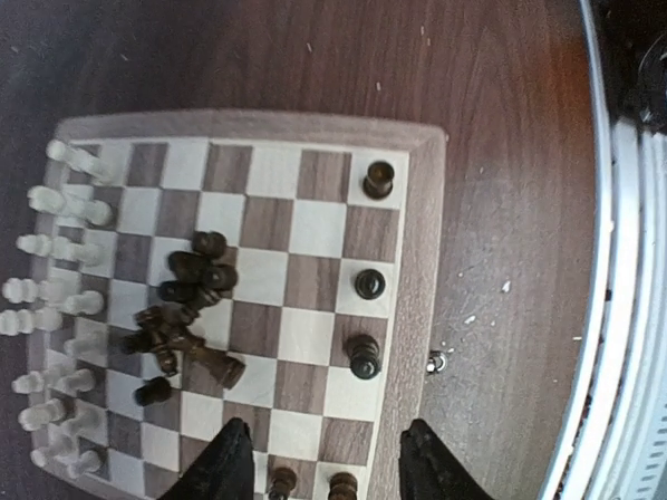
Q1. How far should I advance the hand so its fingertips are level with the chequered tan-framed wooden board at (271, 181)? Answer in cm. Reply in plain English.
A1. For the fingertips to be even with the chequered tan-framed wooden board at (271, 181), the arm must advance 14.8 centimeters.

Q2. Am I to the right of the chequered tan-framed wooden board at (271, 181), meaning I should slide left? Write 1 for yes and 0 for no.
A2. 1

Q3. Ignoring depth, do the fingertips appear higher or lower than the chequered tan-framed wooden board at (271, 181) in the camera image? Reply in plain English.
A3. The fingertips are lower in the camera image.

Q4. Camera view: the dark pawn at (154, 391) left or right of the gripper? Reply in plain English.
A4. Measured against the claw, the dark pawn at (154, 391) lies left.

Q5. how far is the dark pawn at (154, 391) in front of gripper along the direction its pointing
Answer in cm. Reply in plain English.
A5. In the gripper's forward direction, the gap from the tips to the dark pawn at (154, 391) measures 7.7 centimeters.

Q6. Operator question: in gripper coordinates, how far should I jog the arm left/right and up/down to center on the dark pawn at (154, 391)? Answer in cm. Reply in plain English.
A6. In the gripper frame, pointing the fingers straight at the dark pawn at (154, 391) calls for a shift of 10.0 centimeters to the left and 7.3 centimeters down.

